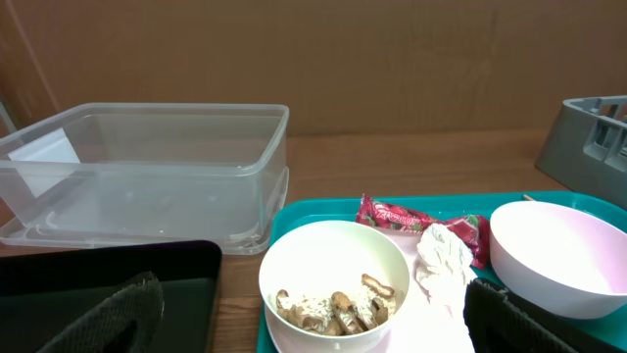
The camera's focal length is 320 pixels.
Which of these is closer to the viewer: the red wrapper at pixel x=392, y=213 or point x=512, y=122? the red wrapper at pixel x=392, y=213
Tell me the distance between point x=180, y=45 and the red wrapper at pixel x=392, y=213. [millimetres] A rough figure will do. around 446 millimetres
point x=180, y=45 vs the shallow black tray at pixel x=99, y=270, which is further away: point x=180, y=45
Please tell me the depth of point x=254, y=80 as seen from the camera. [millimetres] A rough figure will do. around 560 millimetres
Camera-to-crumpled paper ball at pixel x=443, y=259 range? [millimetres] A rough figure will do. around 285 millimetres
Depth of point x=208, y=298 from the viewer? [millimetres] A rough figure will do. around 290 millimetres
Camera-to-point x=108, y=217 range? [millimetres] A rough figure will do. around 352 millimetres
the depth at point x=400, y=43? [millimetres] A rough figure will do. around 537 millimetres
